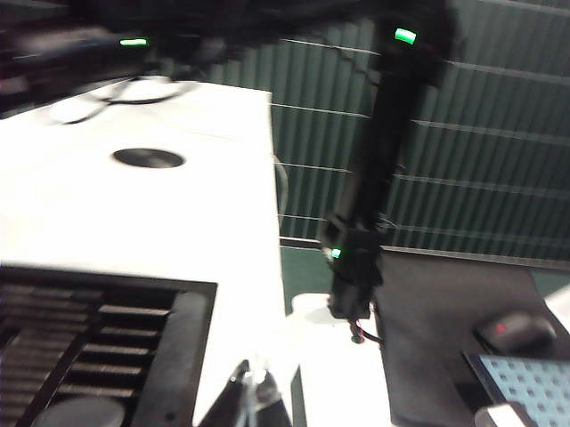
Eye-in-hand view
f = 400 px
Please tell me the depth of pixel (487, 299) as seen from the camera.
The depth is 647 millimetres.
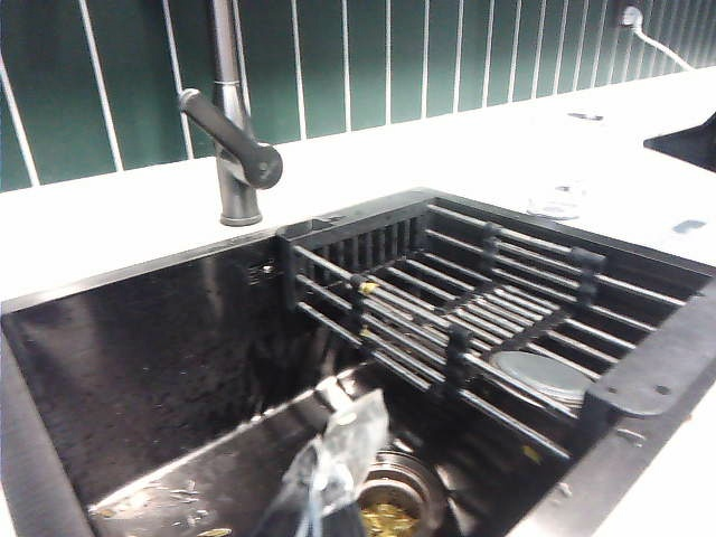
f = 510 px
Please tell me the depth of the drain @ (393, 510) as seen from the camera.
The depth is 492 millimetres.
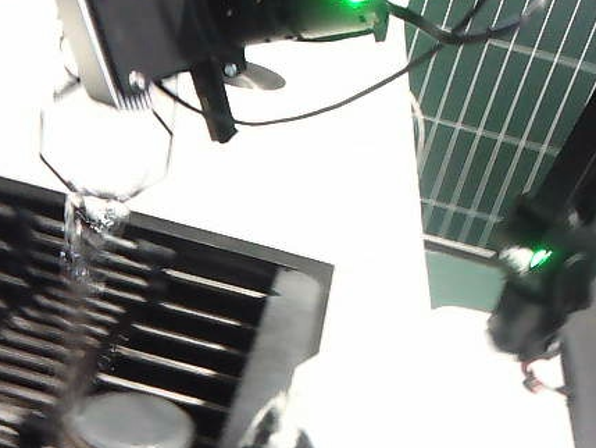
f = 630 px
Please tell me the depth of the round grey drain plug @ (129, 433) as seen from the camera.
The depth is 409 millimetres.
